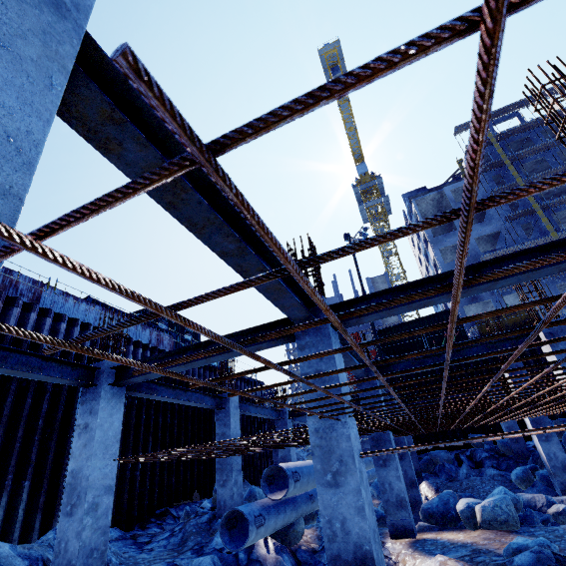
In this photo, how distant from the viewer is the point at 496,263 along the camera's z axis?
4.85 m

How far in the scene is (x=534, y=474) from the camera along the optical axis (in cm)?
1214

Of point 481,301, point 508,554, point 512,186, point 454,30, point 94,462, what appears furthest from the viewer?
point 512,186

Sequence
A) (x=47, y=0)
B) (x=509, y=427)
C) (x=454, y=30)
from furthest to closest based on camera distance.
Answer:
(x=509, y=427) → (x=47, y=0) → (x=454, y=30)

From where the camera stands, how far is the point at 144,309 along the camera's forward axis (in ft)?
73.4

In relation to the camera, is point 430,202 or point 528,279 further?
point 430,202

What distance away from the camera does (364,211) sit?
199 ft

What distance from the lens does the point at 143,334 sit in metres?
17.9

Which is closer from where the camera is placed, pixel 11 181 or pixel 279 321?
pixel 11 181

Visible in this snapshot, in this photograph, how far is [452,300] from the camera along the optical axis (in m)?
1.23

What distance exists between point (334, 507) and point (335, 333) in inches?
101

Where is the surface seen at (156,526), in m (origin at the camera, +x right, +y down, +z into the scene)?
(-4.58, 8.81, 11.18)

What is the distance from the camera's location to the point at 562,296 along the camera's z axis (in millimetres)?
1361

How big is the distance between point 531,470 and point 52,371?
54.4ft

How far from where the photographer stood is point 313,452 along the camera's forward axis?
4.46 metres

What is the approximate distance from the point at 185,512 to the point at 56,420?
5109 millimetres

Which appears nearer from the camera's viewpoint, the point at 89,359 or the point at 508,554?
the point at 508,554

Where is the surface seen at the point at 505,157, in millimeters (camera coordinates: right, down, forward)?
(26689, -14981, 38740)

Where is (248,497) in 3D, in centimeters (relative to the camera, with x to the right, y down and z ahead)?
(-133, 822, 1185)

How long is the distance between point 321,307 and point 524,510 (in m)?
10.9

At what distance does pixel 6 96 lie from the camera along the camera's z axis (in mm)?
1183

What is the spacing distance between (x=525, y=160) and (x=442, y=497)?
150ft

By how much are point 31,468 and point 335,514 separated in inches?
377
